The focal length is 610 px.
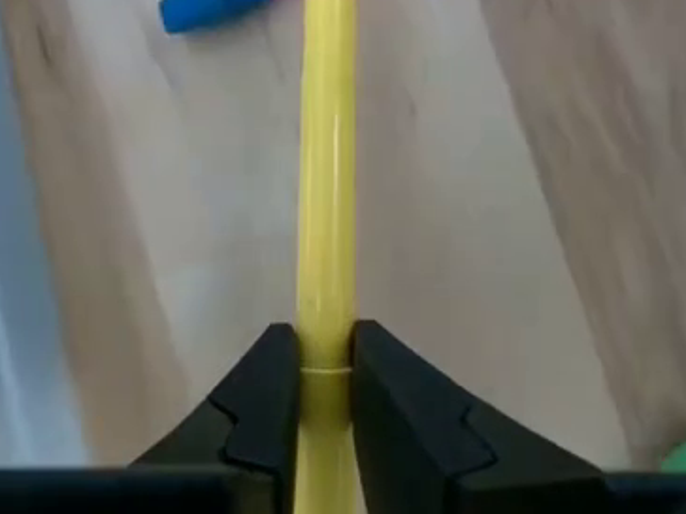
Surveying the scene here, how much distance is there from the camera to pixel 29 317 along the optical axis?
0.13 m

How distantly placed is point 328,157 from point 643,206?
0.06 m

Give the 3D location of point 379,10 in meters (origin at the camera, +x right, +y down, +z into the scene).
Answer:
(0.007, -0.051, 0.126)

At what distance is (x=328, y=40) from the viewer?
0.11 m

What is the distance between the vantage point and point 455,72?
0.409 feet

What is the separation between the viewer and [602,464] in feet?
0.41

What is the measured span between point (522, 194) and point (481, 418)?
0.06 m

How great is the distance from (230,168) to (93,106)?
0.04 m

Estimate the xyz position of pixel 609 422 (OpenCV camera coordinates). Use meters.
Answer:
(0.051, 0.032, 0.125)

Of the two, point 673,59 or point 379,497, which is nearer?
point 379,497

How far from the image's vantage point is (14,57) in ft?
0.46

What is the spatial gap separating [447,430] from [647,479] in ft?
0.11

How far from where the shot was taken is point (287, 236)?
132 millimetres

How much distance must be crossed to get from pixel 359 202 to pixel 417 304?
0.02 metres

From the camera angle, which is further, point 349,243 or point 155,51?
point 155,51

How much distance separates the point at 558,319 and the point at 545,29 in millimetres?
56

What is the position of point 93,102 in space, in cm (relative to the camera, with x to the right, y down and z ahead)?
(-5.9, -3.6, 13.7)

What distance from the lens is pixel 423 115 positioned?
4.97 inches

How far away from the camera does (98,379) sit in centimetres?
14.2

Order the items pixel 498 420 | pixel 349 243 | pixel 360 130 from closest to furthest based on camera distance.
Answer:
pixel 498 420
pixel 349 243
pixel 360 130

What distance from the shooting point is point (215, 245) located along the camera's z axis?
0.14 meters

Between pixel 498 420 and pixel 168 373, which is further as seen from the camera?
pixel 168 373

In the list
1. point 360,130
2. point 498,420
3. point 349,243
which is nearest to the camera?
point 498,420
